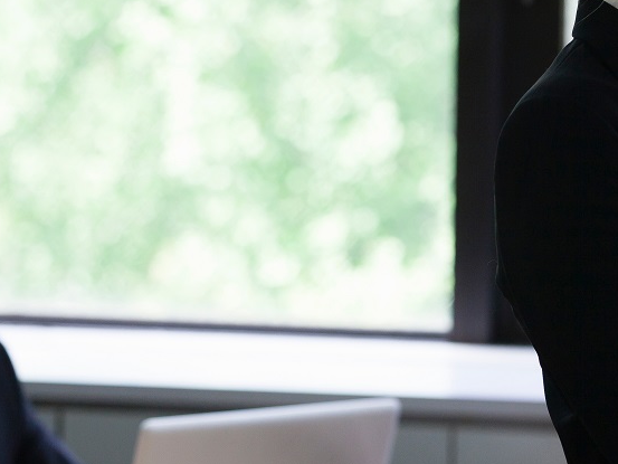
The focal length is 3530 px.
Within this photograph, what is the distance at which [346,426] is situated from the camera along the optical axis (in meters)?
4.50

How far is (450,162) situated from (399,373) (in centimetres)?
91

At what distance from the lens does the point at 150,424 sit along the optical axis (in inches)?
163

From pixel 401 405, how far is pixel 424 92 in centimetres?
143

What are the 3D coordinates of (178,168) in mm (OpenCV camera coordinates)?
(-296, -144, 8006)

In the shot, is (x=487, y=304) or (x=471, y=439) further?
(x=487, y=304)

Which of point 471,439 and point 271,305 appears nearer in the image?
point 471,439

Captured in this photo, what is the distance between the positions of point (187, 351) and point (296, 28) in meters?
0.79

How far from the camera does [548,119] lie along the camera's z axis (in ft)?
7.88

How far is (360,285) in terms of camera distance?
26.2 feet

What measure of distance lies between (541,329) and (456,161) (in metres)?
5.40

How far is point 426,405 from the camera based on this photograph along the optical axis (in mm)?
6499

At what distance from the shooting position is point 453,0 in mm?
7753

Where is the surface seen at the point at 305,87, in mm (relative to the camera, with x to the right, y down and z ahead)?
(-7, -321, 7880)

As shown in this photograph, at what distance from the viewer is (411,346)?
25.7 feet

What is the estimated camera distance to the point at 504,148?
7.98 ft

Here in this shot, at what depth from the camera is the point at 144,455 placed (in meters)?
4.12

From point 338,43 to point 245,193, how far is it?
0.42 metres

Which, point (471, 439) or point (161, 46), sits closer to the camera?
point (471, 439)

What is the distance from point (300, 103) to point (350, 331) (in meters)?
0.53

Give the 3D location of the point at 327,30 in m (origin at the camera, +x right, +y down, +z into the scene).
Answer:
(0.04, -0.45, 7.84)
